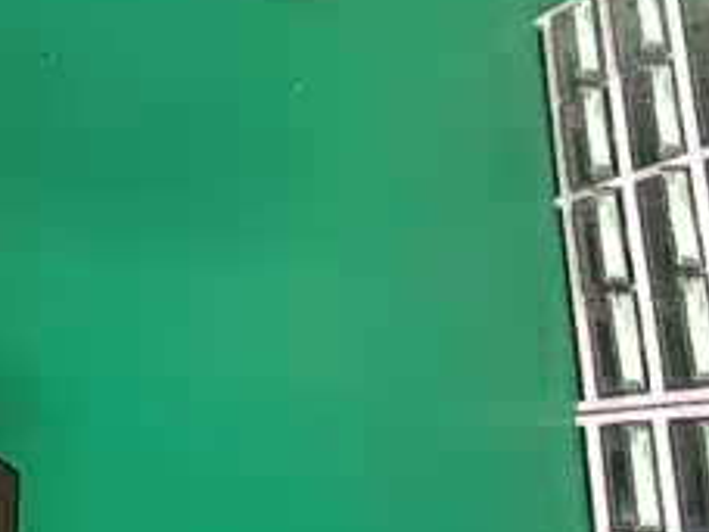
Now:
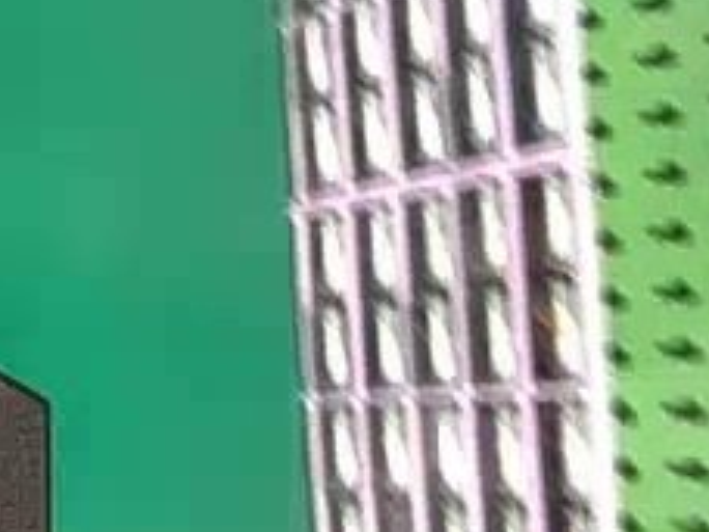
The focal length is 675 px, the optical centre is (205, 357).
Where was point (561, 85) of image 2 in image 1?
out of view
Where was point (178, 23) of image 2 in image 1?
[503, 206]
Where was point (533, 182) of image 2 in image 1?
out of view
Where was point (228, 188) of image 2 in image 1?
[564, 394]
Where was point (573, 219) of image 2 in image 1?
out of view
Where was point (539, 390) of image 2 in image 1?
out of view
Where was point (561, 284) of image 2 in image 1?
out of view
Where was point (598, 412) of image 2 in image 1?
out of view
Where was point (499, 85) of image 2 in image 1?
out of view
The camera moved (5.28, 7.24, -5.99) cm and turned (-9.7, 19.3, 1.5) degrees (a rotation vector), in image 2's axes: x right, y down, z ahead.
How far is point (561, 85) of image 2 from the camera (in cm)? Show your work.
Match in image 1: out of view, so can't triangulate
Depth by eye ≈ 46.6 cm
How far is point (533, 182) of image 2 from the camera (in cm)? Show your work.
Match in image 1: out of view, so can't triangulate
Depth by eye ≈ 47.7 cm
